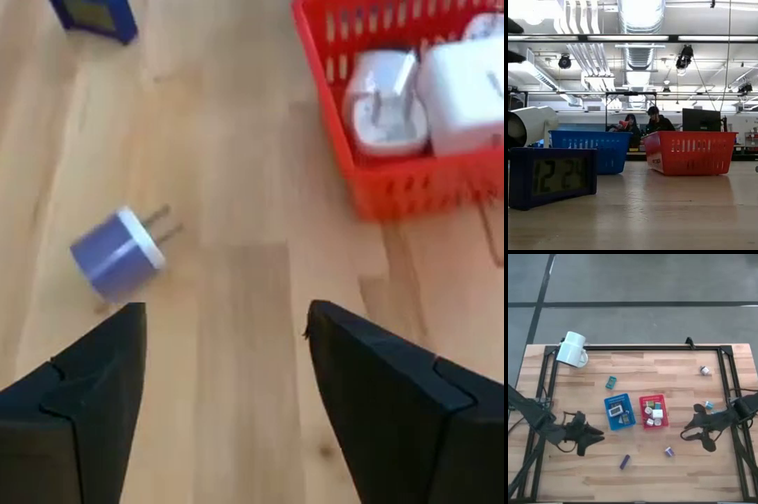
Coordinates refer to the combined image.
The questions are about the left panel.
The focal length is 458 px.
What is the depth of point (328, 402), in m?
0.095
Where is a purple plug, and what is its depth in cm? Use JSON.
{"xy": [115, 252], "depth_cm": 20.7}
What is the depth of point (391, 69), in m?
0.212
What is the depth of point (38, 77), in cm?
32.1
